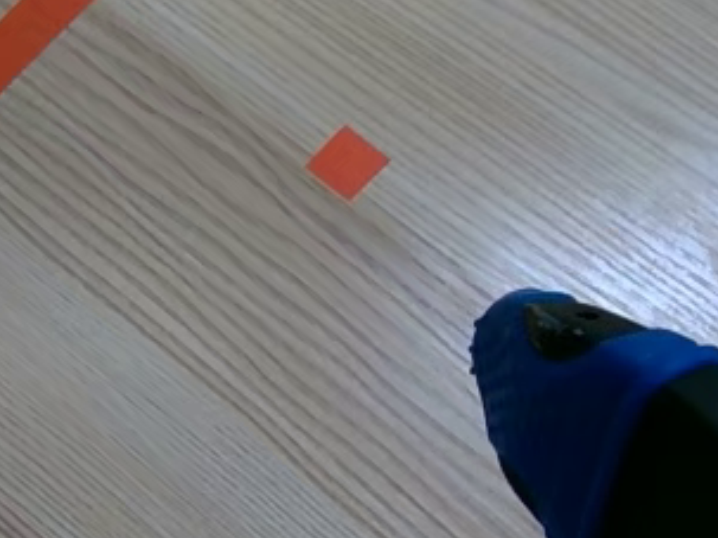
From the camera, how far is the surface at (437, 77)? [centimetres] Format: JSON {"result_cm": 32.4}
How far into the scene is the surface at (105, 351), counting from the camera? [centimetres] Format: JSON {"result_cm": 28.1}
Let me know the depth of the surface at (1, 522). [centimetres] Format: JSON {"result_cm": 26.1}
depth from camera for the surface at (664, 167)
[centimetres] Format: JSON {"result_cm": 32.2}
The surface at (534, 411) is it farther from camera than the surface at (716, 295)? Format: JSON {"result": false}
What is the distance between the camera and the surface at (110, 162)? [centimetres] Format: JSON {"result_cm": 30.1}
Checking: how far is the surface at (110, 162) from the surface at (716, 295)? [centimetres] Format: JSON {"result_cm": 19.9}
